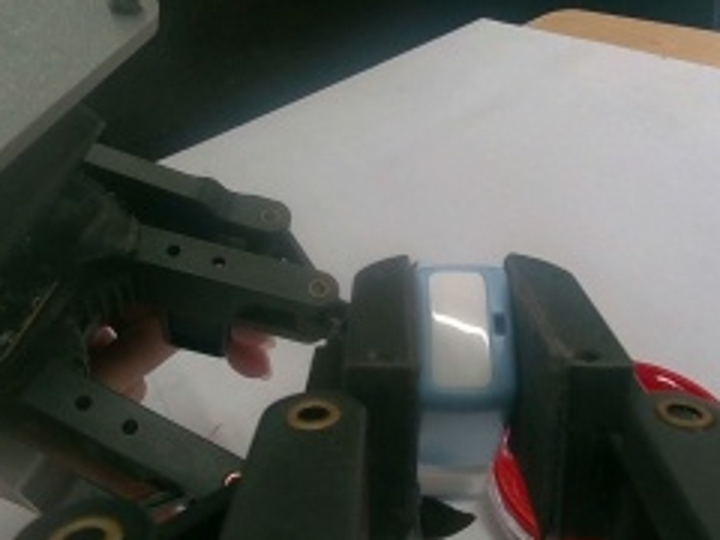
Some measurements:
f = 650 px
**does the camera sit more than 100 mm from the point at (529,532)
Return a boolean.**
true

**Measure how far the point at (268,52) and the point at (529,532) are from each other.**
It comes to 1117 mm.

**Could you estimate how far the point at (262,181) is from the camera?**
Depth: 430 mm.

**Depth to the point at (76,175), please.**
Close to 144 mm.

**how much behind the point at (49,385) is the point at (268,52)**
The gap is 1051 mm.

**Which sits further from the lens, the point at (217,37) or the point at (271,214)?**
The point at (217,37) is further.

